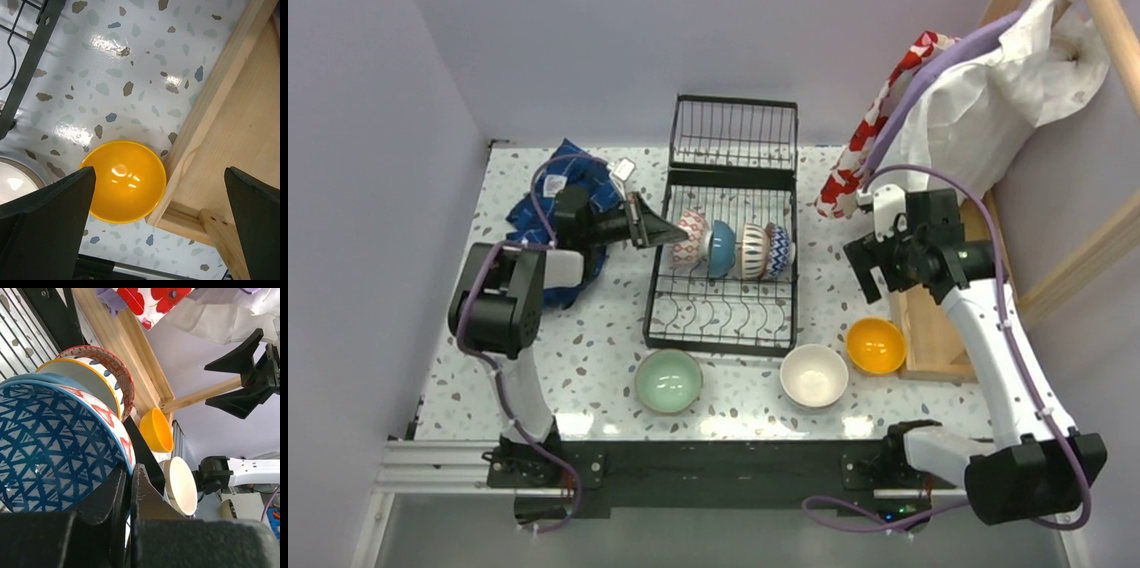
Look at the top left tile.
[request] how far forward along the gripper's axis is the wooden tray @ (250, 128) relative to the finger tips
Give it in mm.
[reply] 165mm
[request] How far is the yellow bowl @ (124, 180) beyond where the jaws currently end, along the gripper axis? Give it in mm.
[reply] 82mm
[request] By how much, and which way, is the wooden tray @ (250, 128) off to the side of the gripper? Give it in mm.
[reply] Right: 140mm
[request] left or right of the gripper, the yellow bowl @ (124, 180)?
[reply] Left
